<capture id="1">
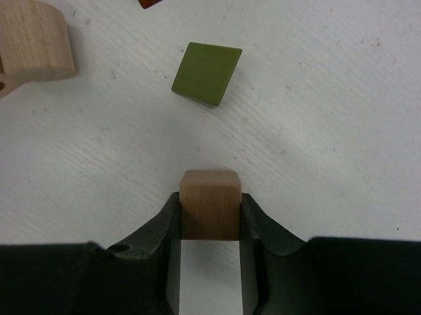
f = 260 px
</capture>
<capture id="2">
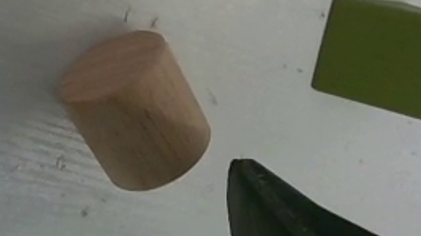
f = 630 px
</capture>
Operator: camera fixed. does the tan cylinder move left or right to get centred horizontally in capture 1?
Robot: Right.
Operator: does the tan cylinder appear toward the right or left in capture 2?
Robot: Left.
